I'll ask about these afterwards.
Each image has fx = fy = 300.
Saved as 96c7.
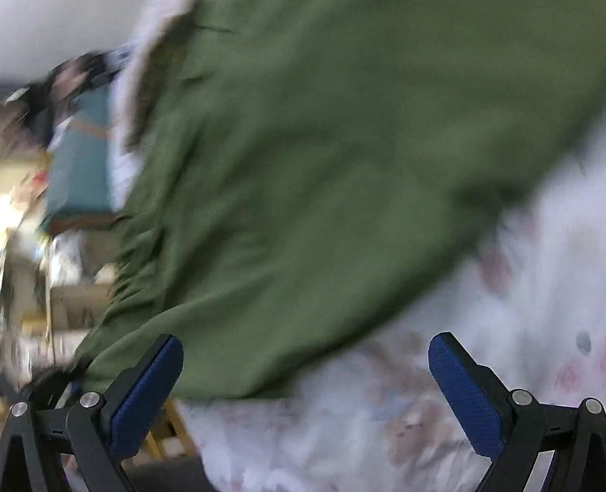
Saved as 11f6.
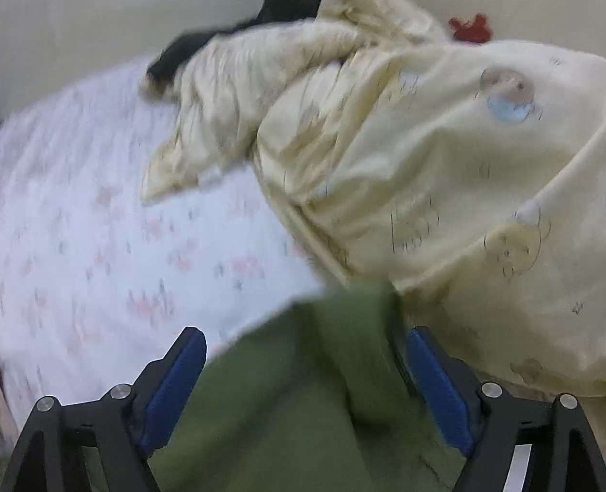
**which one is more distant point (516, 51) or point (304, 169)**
Point (304, 169)

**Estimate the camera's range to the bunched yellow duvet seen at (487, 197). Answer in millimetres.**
About 178 mm

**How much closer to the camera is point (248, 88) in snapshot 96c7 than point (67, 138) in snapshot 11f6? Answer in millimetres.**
304 mm

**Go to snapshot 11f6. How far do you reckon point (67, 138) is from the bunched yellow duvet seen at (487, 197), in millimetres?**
About 782 mm

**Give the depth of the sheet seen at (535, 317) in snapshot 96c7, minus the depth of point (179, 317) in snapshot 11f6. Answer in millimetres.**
-177 mm

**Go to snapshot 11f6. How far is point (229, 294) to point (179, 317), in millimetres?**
About 56 mm

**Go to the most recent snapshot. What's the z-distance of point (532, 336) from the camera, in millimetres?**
About 165 mm

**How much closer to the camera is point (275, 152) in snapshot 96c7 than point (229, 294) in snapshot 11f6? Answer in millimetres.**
103 mm

